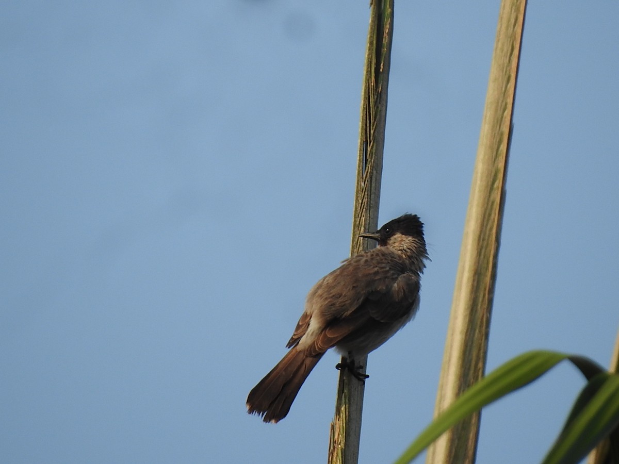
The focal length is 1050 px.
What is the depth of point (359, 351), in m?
0.743
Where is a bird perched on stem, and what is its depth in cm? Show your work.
Pixel: (349, 312)
Opposite edges: (258, 412), (421, 223)
Apparent size = sqrt((421 - 258)^2 + (412 - 223)^2) = 250 px
Physical size: about 17.8 cm
Depth = focal length * physical size / apparent size = 1050 * 17.8 / 250 = 74.8 cm
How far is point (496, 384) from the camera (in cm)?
35.3
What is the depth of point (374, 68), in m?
0.559
